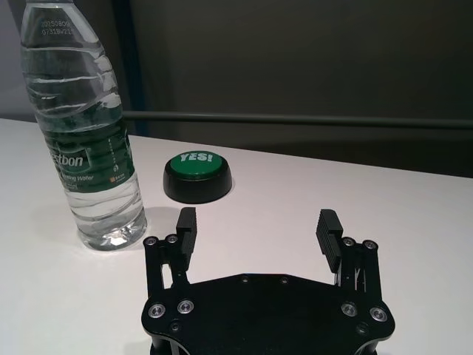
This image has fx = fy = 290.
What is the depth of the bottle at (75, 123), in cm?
21.7
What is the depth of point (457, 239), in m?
0.298
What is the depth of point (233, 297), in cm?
11.0
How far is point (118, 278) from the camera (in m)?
0.260
